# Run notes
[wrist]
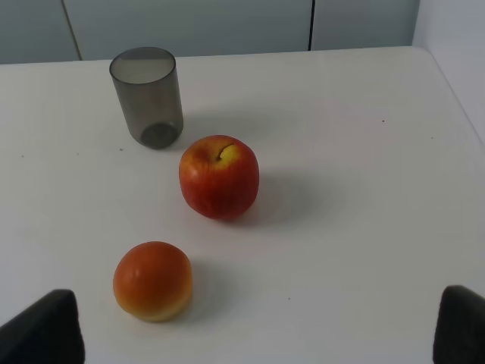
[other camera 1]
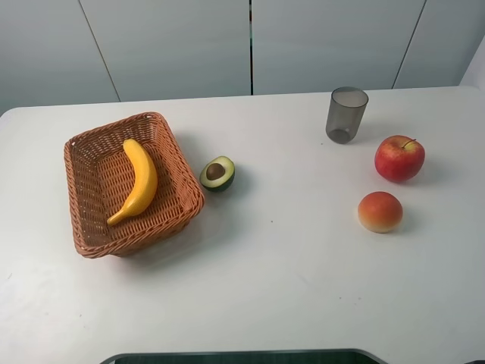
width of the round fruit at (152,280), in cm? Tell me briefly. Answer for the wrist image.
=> About 6.5 centimeters across.
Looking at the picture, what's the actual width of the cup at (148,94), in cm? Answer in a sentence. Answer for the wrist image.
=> It measures about 6.3 centimeters.
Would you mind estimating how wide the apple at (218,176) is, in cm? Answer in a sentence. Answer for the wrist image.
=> That'd be about 7.5 centimeters.
